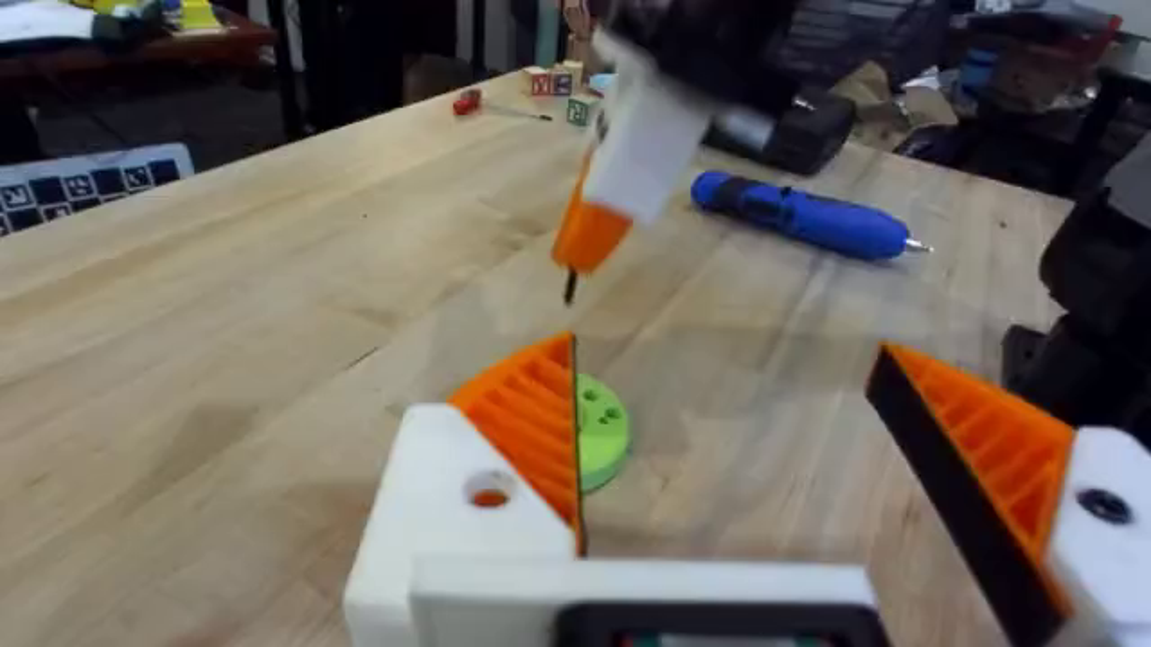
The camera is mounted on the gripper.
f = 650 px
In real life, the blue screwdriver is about 246 mm long.
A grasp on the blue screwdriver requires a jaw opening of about 41 mm.
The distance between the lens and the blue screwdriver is 601 mm.
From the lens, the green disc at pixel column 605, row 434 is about 370 mm away.
